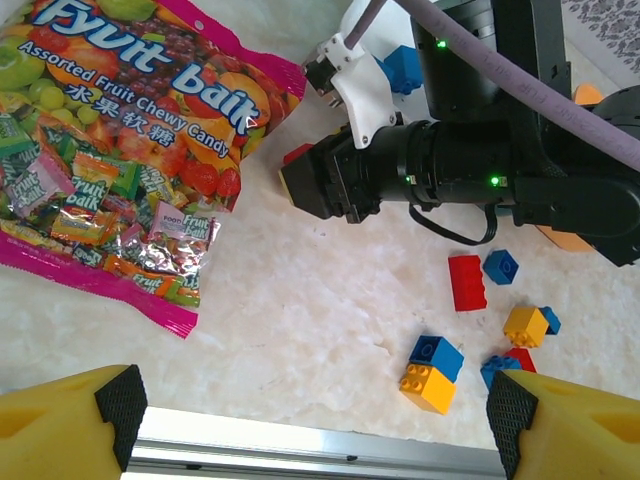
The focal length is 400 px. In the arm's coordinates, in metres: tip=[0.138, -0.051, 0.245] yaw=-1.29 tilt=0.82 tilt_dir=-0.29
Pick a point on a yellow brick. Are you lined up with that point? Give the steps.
Yellow brick: pixel (425, 385)
Going straight down, the gripper lands at: (156, 344)
Error right in the picture ≈ 0.243 m
Error up in the picture ≈ -0.041 m
Picture right, in the arm's axes = (cos(yaw), sin(yaw)) = (cos(-1.29), sin(-1.29)) = (0.277, -0.961)
Picture up, in the arm's axes = (-sin(yaw), cos(yaw)) = (0.961, 0.277)
Move = error right × picture right + error up × picture up = 0.243 × (0.277, -0.961) + (-0.041) × (0.961, 0.277) = (0.028, -0.245) m
Target = tip + move = (0.138, -0.051) + (0.028, -0.245) = (0.166, -0.296) m
Length of the move = √(0.028² + (-0.245)²) = 0.247 m
Lined up (within 0.02 m)? 0.247 ≥ 0.02, so no
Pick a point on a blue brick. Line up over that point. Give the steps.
Blue brick: pixel (432, 350)
Going straight down, the gripper lands at: (156, 344)
Error right in the picture ≈ 0.260 m
Error up in the picture ≈ -0.008 m
Picture right, in the arm's axes = (cos(yaw), sin(yaw)) = (cos(-1.29), sin(-1.29)) = (0.277, -0.961)
Picture up, in the arm's axes = (-sin(yaw), cos(yaw)) = (0.961, 0.277)
Move = error right × picture right + error up × picture up = 0.260 × (0.277, -0.961) + (-0.008) × (0.961, 0.277) = (0.064, -0.252) m
Target = tip + move = (0.138, -0.051) + (0.064, -0.252) = (0.202, -0.303) m
Length of the move = √(0.064² + (-0.252)²) = 0.260 m
Lined up already (within 0.02 m)? 0.260 ≥ 0.02, so no
